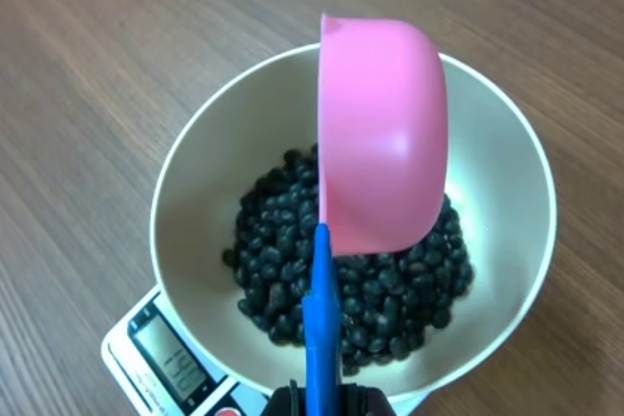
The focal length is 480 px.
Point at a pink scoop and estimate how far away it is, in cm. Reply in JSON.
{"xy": [382, 82], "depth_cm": 12.5}
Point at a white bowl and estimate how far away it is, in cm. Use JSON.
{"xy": [256, 119], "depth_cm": 24.8}
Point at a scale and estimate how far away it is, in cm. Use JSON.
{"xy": [200, 409], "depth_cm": 25.8}
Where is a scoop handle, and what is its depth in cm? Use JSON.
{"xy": [323, 310], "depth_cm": 8.9}
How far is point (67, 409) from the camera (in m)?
0.287
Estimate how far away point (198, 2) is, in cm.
40.3
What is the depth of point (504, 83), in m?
0.331
